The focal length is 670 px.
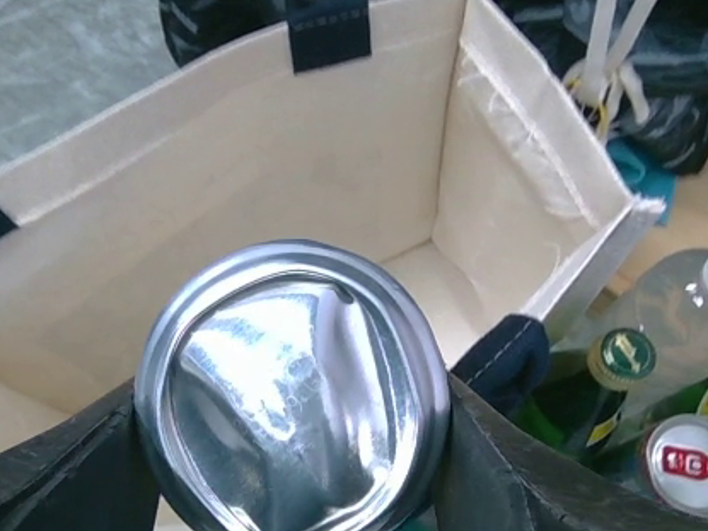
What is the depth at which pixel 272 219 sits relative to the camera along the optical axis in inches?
16.51

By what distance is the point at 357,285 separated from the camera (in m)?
0.12

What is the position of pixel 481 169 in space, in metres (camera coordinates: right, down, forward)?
(0.071, -0.053, 0.379)

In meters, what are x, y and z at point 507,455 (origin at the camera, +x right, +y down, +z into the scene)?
(0.021, 0.026, 0.093)

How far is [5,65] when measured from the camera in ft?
2.05

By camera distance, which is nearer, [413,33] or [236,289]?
[236,289]

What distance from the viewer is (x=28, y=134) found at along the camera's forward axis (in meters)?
0.59

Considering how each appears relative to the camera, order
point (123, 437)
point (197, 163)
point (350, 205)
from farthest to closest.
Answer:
point (350, 205) > point (197, 163) > point (123, 437)

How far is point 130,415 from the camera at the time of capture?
0.371 feet

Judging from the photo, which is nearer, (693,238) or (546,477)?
(546,477)

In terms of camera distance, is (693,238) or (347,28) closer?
(347,28)

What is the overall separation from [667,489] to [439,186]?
23.3cm

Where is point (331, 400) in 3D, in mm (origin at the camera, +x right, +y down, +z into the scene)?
(-4, 23, 112)

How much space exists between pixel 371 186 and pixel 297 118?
3.83 inches

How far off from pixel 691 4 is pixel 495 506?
429mm

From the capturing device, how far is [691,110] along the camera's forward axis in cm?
50.0

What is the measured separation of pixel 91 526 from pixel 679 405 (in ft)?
1.30

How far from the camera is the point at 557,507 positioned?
0.07m

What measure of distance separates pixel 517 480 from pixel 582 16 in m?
0.42

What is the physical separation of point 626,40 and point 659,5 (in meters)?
0.07

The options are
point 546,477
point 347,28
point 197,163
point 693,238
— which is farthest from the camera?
point 693,238

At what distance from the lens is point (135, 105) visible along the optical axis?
291 mm

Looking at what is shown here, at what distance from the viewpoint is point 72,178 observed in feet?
0.97
